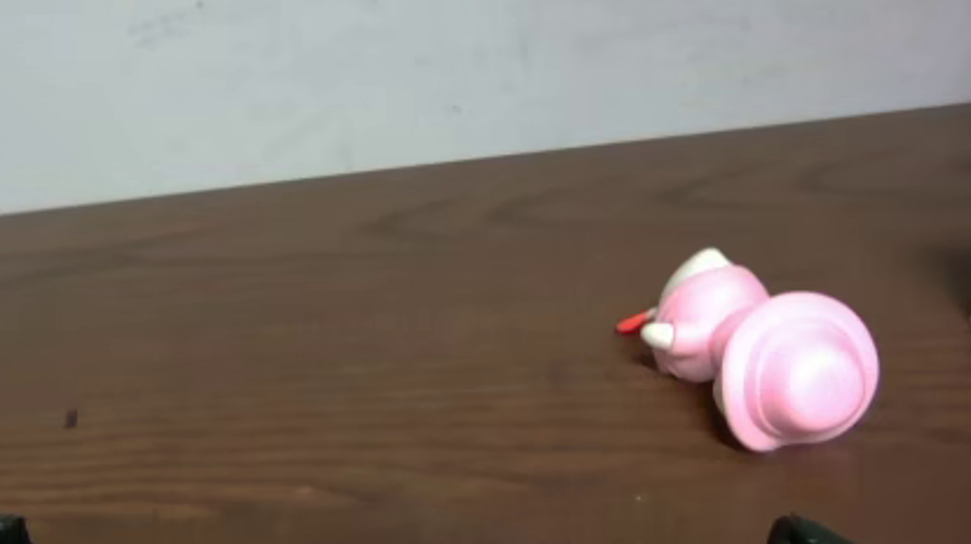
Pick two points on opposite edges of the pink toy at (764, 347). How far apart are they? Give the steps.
True span ~ 9.6 cm
Opposite edges: (679, 270), (851, 426)
Span in pixels = sqrt((851 - 679)**2 + (426 - 270)**2) = 232 px
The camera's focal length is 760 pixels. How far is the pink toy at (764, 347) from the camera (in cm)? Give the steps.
Distance = focal length * true span / span in pixels = 760 * 9.6 / 232 = 31.4 cm
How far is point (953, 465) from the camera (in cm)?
29.9
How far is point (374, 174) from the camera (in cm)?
61.7
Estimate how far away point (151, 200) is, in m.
0.64
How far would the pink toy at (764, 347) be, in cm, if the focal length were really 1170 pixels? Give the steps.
Distance = focal length * true span / span in pixels = 1170 * 9.6 / 232 = 48.4 cm
